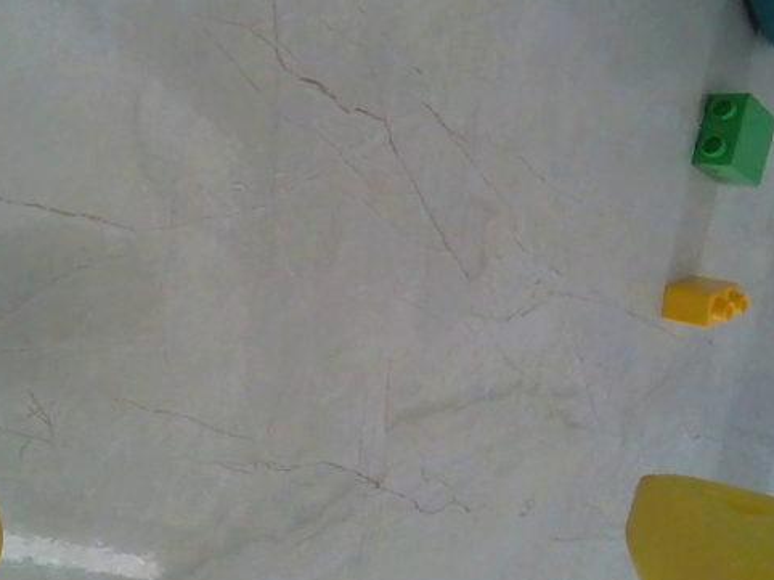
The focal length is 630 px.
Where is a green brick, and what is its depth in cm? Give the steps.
Pixel: (736, 134)
Edge pixels: (724, 183), (745, 94)
Span in pixels = √((745 - 724)² + (183 - 94)²) = 91 px
Real span ≈ 3.9 cm
Depth = focal length × real span / span in pixels = 630 × 3.9 / 91 = 27.0 cm
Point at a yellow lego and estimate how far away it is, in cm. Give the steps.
Pixel: (696, 301)
Edge pixels: (664, 296), (748, 308)
Span in pixels = √((748 - 664)² + (308 - 296)²) = 85 px
Real span ≈ 4.0 cm
Depth = focal length × real span / span in pixels = 630 × 4.0 / 85 = 29.6 cm
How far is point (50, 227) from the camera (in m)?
0.116
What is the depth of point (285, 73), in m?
0.140
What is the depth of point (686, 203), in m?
0.277
